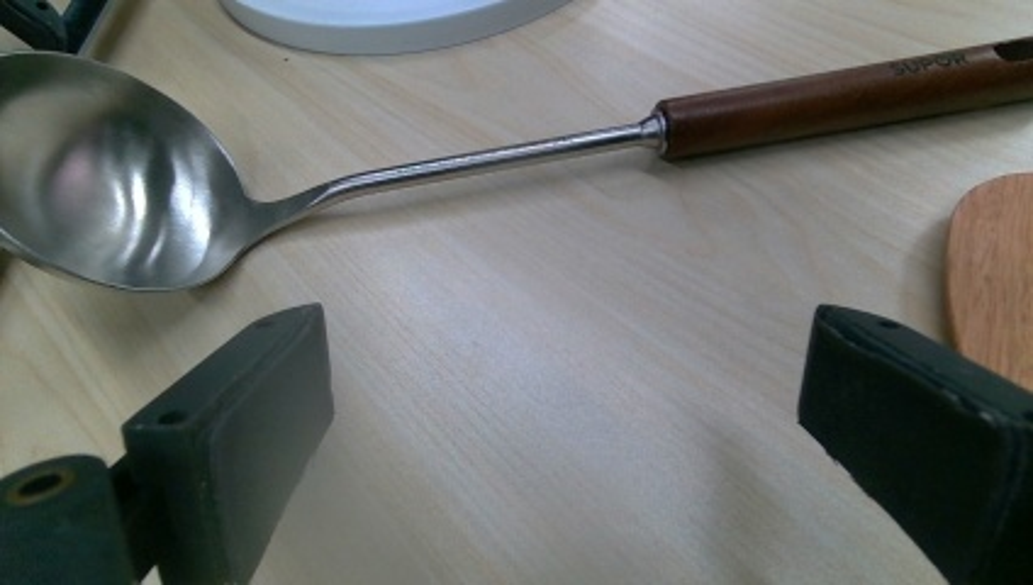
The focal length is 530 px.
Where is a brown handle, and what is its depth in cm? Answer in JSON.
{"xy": [973, 79], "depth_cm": 15.2}
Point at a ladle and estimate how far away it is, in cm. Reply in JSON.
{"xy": [130, 213], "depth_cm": 14.3}
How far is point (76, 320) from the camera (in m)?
0.156
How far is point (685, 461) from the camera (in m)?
0.120
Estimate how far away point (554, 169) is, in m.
0.167
